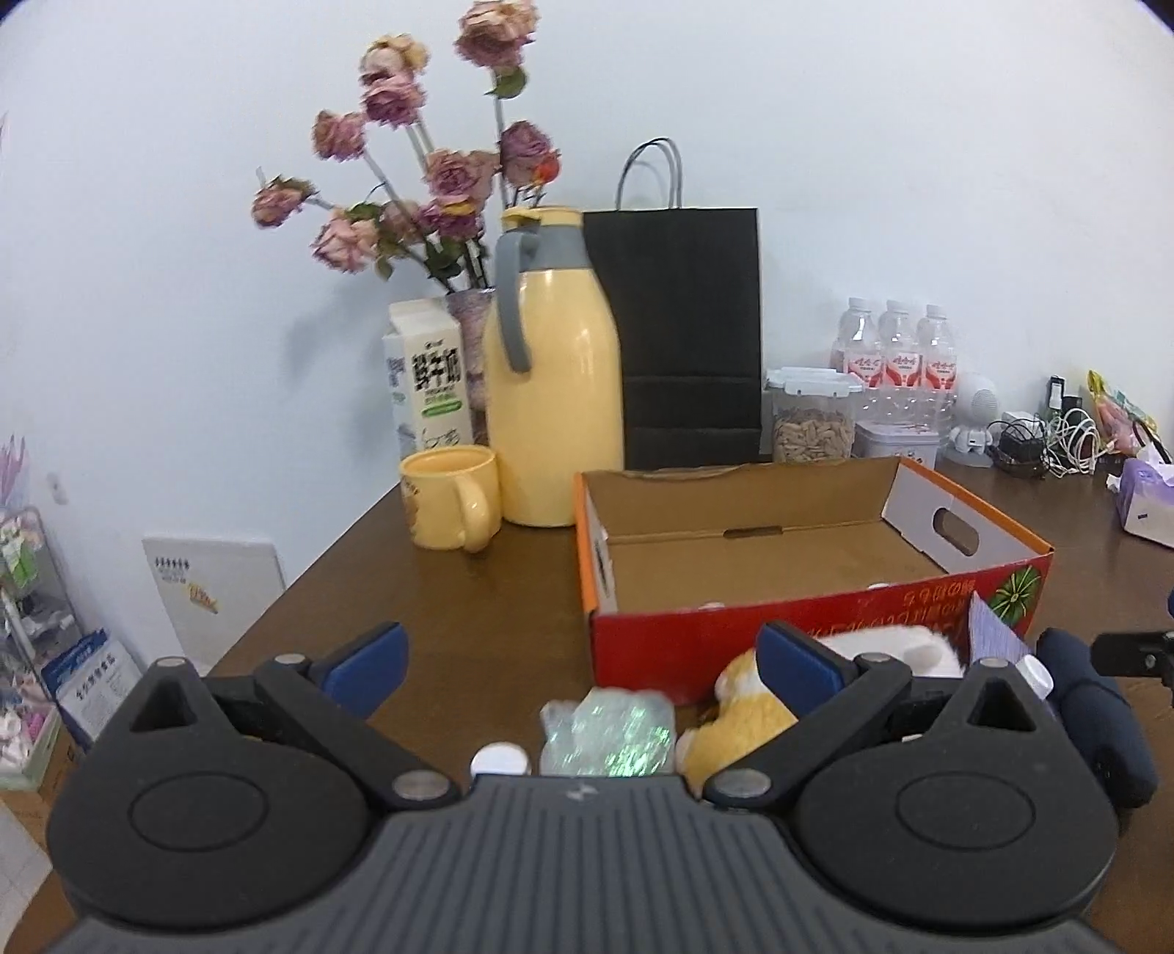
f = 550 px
Would a student be correct in claiming the camera is closer to the yellow mug than to the white bottle cap located at 499,756?
a: yes
b: no

b

Adding atmospheric haze in post, where far objects fade toward gray, which of the yellow jug or the white bottle cap located at 499,756 would fade more toward gray?
a: the white bottle cap
b: the yellow jug

b

Rotate this image 180 degrees: would the white bottle cap located at 499,756 then appear higher than the yellow jug?
a: yes
b: no

a

